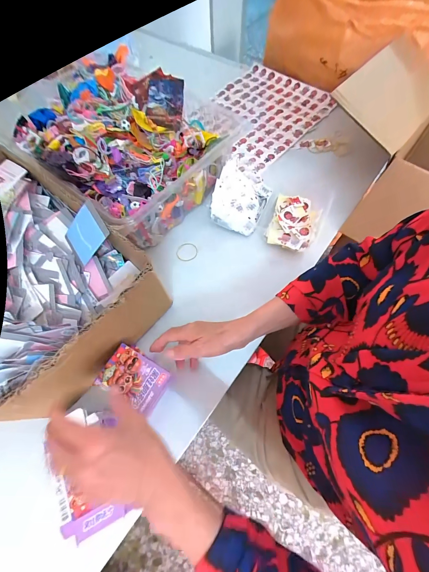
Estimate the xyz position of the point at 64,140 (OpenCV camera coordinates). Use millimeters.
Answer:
(-294, -285, 503)

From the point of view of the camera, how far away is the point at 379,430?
20.9cm

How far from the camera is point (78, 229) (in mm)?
394

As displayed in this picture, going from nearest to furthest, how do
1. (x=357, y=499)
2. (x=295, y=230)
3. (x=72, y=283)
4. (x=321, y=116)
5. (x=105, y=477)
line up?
1. (x=357, y=499)
2. (x=105, y=477)
3. (x=72, y=283)
4. (x=295, y=230)
5. (x=321, y=116)

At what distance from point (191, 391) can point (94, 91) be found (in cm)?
62.7

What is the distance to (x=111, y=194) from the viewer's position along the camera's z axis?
51.6 centimetres

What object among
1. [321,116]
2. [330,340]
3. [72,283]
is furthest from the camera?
[321,116]

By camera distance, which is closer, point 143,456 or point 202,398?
point 143,456

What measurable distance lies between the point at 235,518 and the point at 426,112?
964mm

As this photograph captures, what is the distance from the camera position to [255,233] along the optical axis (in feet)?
1.774

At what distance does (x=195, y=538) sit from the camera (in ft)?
0.750

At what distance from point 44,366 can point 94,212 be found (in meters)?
0.214

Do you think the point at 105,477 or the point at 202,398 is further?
the point at 202,398

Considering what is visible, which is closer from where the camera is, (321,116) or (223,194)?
(223,194)

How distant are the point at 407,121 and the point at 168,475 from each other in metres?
0.930

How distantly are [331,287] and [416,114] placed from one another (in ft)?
2.158

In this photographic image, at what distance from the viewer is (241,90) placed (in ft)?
2.599

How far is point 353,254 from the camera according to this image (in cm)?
36.6

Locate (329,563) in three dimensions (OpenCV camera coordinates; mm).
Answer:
(356, 858, 797)

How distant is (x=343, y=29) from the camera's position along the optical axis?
668 mm

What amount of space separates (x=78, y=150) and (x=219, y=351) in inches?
17.98

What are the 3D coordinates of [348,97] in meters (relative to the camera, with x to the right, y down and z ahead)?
(0.292, -0.412, 0.564)

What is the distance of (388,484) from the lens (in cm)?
17.4
